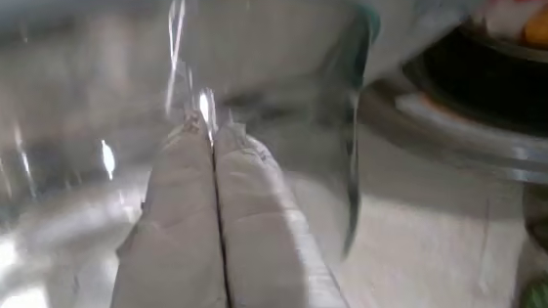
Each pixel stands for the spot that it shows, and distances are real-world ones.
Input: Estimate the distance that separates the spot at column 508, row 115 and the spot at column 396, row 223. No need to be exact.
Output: About 0.41m, straight-line.
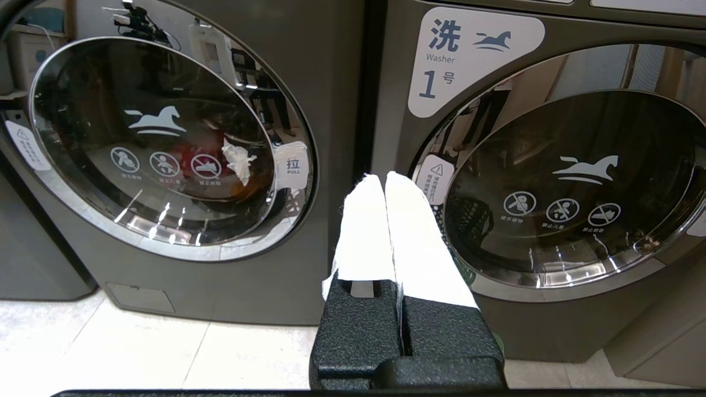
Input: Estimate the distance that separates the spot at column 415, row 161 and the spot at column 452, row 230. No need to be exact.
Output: About 0.17m, straight-line.
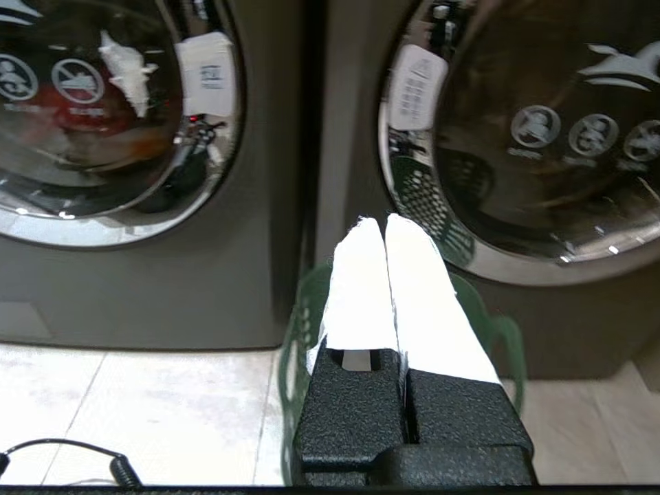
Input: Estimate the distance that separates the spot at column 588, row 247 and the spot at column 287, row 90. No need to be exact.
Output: About 0.49m, straight-line.
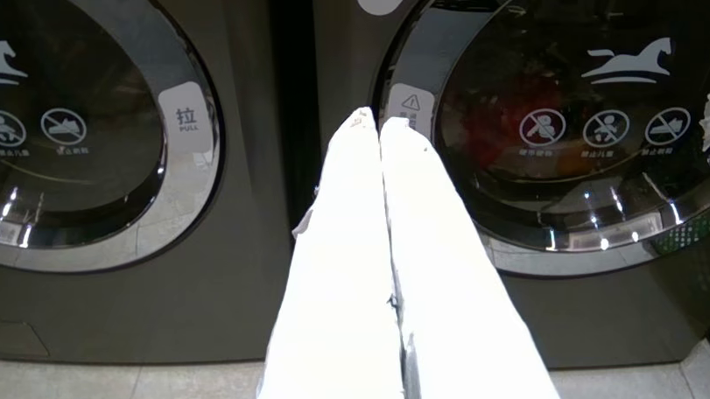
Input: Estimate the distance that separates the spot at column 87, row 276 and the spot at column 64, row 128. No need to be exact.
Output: About 0.30m, straight-line.
